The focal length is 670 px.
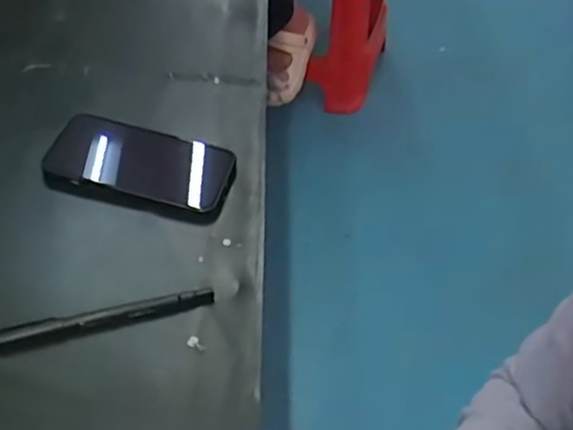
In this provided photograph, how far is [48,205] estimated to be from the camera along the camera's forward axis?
57.4cm

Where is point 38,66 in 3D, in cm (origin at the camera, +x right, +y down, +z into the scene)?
(-23.7, -14.3, 63.8)

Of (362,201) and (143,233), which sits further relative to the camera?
(362,201)

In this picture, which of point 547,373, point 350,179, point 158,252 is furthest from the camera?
point 350,179

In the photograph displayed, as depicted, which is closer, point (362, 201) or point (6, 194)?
point (6, 194)

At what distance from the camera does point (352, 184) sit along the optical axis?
1.987 meters

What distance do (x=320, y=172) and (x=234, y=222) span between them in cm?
137.4

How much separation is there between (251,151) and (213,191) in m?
0.058

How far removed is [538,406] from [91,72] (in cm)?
48.0

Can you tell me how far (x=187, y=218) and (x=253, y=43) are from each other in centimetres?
27.7

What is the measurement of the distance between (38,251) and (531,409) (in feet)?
1.284

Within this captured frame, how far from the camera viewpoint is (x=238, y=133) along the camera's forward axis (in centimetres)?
59.7

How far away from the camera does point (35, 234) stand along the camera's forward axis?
56.6cm

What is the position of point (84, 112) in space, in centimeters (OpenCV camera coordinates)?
(-18.0, -9.1, 59.3)

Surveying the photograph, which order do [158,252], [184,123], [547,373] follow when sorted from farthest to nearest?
[184,123] > [158,252] > [547,373]

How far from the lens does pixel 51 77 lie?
618 mm

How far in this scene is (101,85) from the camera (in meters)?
0.611

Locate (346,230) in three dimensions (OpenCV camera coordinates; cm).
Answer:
(18.7, 4.8, 207.8)

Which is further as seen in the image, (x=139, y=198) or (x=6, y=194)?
(x=6, y=194)

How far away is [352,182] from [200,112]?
55.65 inches

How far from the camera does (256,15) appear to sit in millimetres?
722

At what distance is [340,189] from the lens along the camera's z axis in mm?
1984

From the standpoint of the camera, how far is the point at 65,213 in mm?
567
